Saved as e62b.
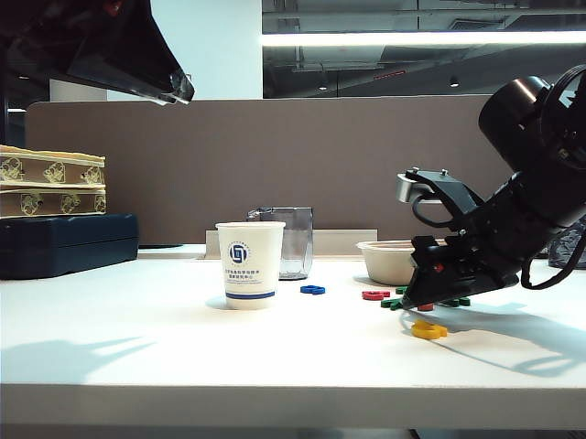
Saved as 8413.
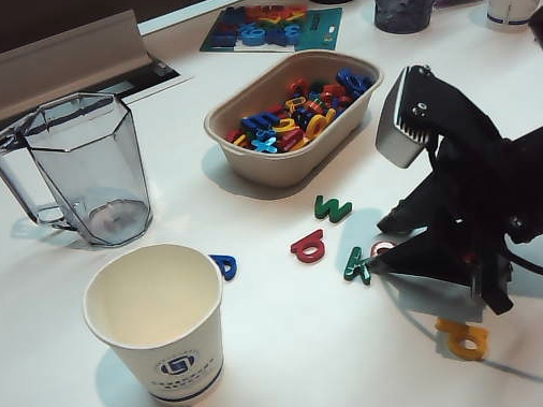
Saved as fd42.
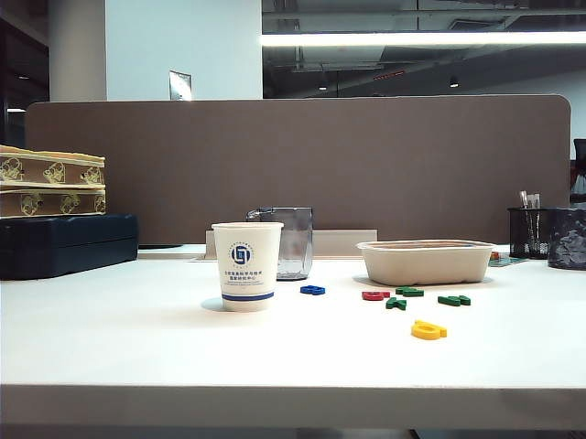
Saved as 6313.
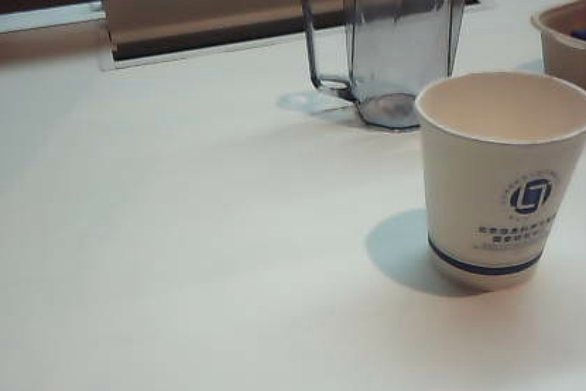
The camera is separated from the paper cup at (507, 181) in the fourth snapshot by 0.27 metres.
